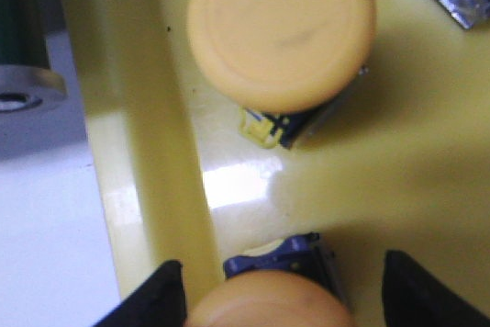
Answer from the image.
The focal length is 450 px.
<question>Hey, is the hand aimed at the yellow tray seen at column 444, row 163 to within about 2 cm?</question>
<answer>No</answer>
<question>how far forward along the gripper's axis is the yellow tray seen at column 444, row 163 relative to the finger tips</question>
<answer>Around 5.2 cm</answer>
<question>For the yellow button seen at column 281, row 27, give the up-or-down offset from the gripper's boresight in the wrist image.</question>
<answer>6.5 cm up</answer>
